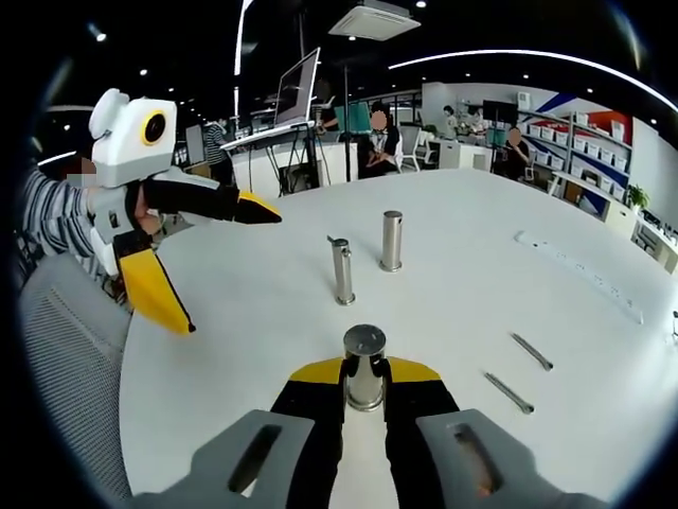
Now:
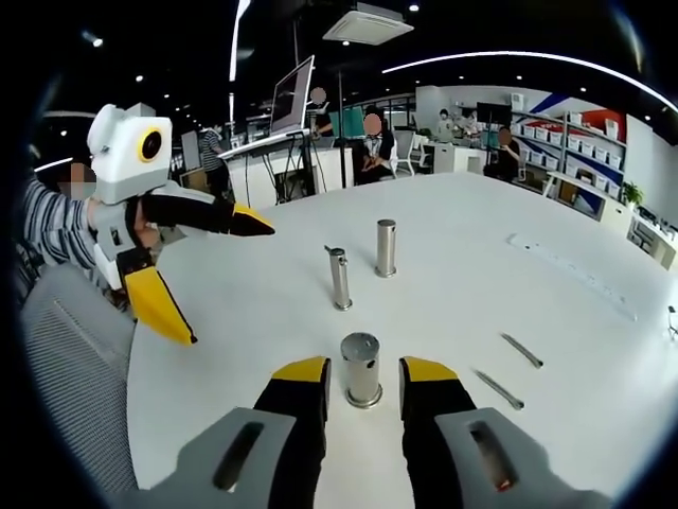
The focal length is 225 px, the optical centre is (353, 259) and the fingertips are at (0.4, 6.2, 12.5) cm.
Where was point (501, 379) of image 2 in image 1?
[510, 381]
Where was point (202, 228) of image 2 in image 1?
[206, 215]
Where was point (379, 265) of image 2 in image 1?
[384, 259]
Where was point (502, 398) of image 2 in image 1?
[511, 401]
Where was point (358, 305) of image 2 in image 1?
[361, 300]
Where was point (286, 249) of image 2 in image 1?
[289, 242]
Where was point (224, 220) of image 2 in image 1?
[228, 207]
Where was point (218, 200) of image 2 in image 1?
[223, 187]
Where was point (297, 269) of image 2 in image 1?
[299, 261]
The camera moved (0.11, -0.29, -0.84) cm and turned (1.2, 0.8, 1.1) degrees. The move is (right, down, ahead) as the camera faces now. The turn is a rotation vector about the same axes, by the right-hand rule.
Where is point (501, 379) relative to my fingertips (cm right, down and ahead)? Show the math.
In image 1: (510, 381)
Lens distortion: too large to triangulate
Depth ≈ 13.3 cm
Right of the camera ≈ 12.0 cm
Down from the camera ≈ 9.6 cm
From the fingertips = (right, down, depth) - fingertips = (12.0, 9.6, 13.3) - (0.4, 6.2, 12.5) = (11.6, 3.4, 0.8) cm
Between the fingers? no
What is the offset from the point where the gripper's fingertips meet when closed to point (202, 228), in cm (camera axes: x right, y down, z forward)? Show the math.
In image 1: (206, 215)
Lens distortion: too large to triangulate
Depth ≈ 17.4 cm
Right of the camera ≈ -14.1 cm
Down from the camera ≈ -2.9 cm
From the fingertips = (right, down, depth) - fingertips = (-14.1, -2.9, 17.4) - (0.4, 6.2, 12.5) = (-14.5, -9.1, 4.9) cm
Between the fingers? no
